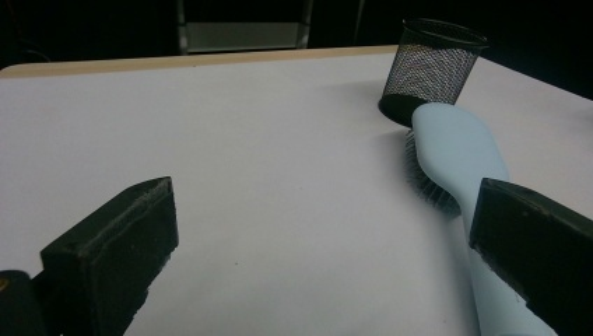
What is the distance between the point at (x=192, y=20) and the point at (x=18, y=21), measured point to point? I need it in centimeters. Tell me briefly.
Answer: The Euclidean distance from the point at (x=192, y=20) to the point at (x=18, y=21) measures 71.2cm.
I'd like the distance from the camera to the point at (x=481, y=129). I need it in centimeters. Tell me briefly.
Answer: The distance between the lens and the point at (x=481, y=129) is 27.1cm.
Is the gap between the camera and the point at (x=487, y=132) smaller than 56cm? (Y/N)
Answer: Y
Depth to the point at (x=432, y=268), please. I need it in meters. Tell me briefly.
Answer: The point at (x=432, y=268) is at a depth of 0.198m.
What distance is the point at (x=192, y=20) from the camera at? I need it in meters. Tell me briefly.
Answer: Seen from the camera, the point at (x=192, y=20) lies at a depth of 1.602m.
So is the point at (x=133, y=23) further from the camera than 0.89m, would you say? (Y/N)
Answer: Y
